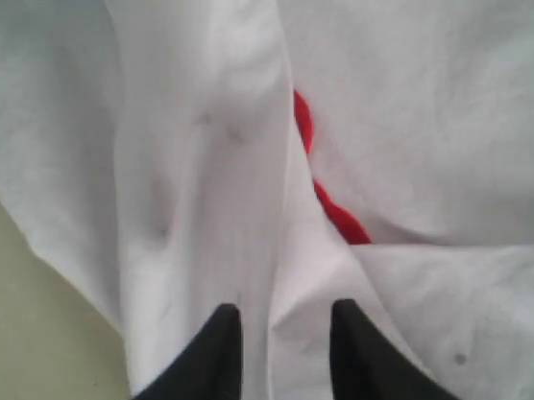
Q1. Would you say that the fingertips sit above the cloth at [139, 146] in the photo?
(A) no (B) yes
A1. A

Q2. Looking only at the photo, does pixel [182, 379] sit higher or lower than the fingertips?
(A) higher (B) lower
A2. B

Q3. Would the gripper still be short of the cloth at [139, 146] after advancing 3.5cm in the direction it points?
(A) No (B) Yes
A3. B

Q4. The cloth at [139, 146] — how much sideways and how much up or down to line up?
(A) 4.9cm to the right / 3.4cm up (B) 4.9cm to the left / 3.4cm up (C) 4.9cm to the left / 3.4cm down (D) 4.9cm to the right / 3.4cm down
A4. B

